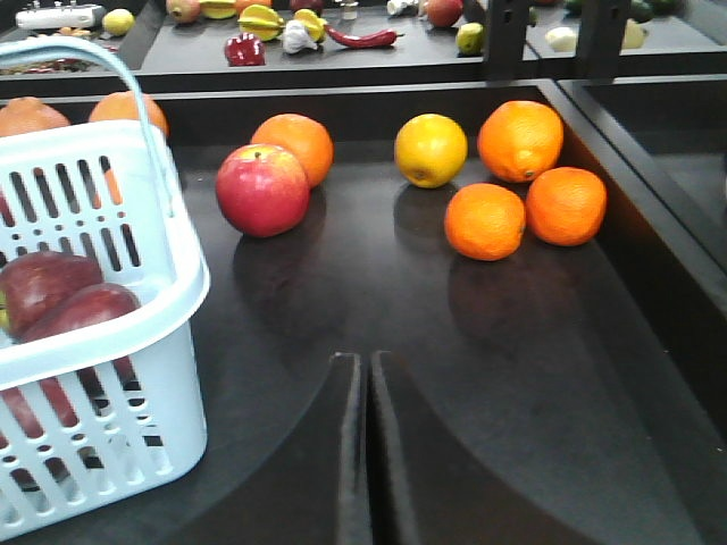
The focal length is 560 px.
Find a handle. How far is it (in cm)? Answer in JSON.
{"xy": [51, 48], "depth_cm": 28.9}
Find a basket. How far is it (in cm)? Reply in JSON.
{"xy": [132, 436], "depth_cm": 31.7}
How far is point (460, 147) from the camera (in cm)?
64.1
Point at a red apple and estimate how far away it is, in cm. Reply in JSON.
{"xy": [264, 192], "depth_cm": 54.8}
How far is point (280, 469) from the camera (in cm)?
7.5
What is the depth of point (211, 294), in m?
0.520
